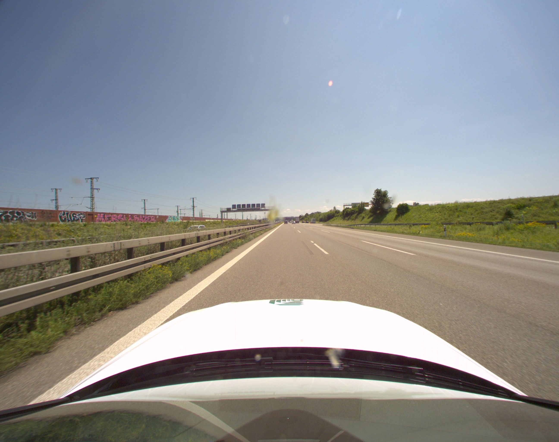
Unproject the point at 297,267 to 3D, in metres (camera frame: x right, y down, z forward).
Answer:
(0.46, 1.53, 6.74)

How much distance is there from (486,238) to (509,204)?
907 inches

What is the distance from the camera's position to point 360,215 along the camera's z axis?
253 feet

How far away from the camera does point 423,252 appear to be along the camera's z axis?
9.61 m

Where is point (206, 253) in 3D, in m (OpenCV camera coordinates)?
(-2.87, 1.24, 7.82)

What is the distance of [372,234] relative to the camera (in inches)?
866

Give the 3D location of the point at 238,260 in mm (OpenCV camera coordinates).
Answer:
(-1792, 1591, 8373)

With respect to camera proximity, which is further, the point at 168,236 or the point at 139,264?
the point at 168,236

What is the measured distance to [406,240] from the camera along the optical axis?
15.6 meters

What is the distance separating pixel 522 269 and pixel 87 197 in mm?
69922

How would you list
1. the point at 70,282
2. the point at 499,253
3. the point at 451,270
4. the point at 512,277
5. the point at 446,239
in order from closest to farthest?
the point at 70,282 → the point at 512,277 → the point at 451,270 → the point at 499,253 → the point at 446,239

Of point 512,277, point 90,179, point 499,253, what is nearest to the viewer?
point 512,277

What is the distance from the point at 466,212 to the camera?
35.6m

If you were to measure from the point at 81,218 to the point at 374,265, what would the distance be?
168 ft

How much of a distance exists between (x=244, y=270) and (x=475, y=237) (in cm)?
1629

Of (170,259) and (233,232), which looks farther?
(233,232)

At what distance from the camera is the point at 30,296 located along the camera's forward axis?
2.83 m

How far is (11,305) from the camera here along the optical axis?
8.56 ft

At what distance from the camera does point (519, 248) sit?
10606 millimetres

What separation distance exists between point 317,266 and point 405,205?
5485cm

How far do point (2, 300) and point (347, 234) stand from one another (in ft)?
73.2

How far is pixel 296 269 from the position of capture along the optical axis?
6518 mm

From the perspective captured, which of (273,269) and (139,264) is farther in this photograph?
(273,269)
